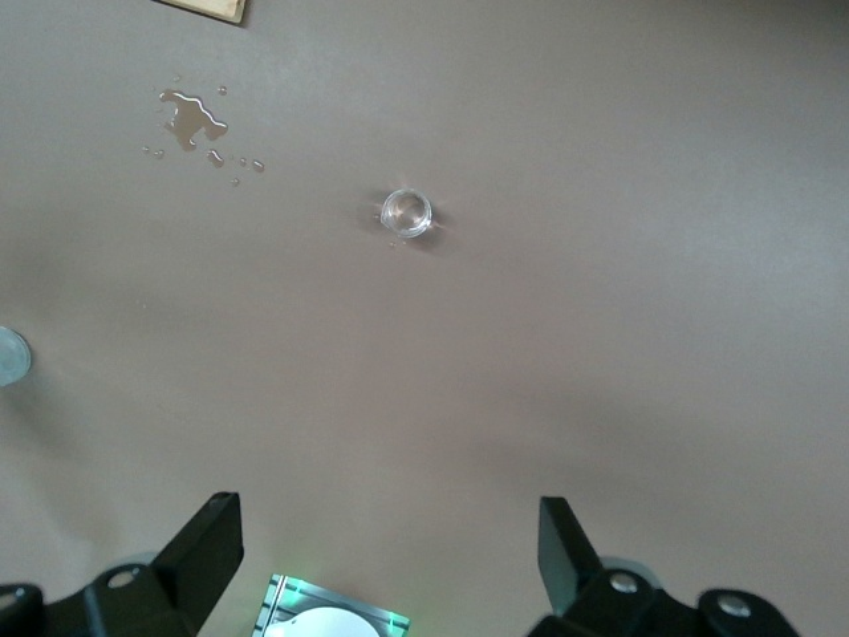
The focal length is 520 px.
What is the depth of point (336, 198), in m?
0.576
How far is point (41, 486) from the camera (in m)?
0.673
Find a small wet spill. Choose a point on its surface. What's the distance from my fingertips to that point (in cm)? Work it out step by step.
Where the fingertips would meet: at (393, 508), depth ≈ 16.4 cm
Small wet spill: at (193, 118), depth ≈ 56.5 cm
Ahead = object depth - fingertip depth = 56.5 - 16.4 = 40.1 cm
Right of the fingertips ≈ -25.0 cm
Down from the fingertips ≈ -28.4 cm
Straight-line distance = √(ahead² + right² + down²) = √(40.1² + (-25.0)² + (-28.4)²) = 55.1 cm
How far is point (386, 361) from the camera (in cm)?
61.4
